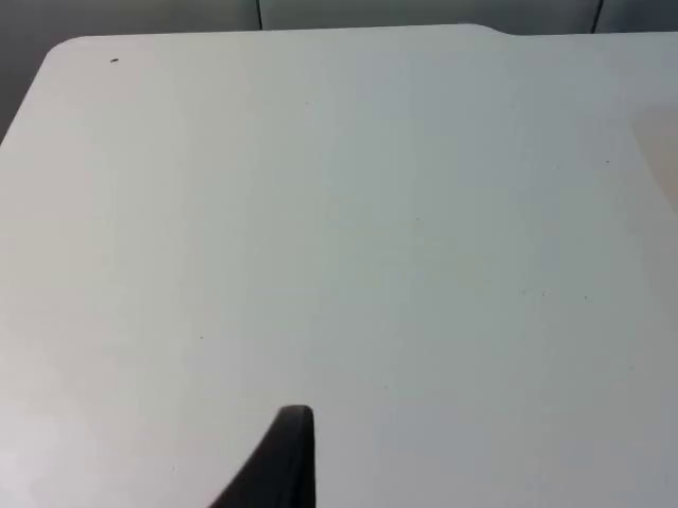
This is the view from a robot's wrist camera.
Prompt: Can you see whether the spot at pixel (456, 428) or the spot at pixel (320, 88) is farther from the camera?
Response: The spot at pixel (320, 88)

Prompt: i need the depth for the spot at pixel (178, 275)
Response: 0.523 metres

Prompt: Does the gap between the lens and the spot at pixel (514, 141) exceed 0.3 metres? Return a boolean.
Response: True

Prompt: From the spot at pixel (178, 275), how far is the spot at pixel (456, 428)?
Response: 0.247 metres

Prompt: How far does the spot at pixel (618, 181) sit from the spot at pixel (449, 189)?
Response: 0.148 metres

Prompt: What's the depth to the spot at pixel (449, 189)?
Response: 0.580 metres

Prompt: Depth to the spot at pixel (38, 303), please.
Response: 0.504 metres

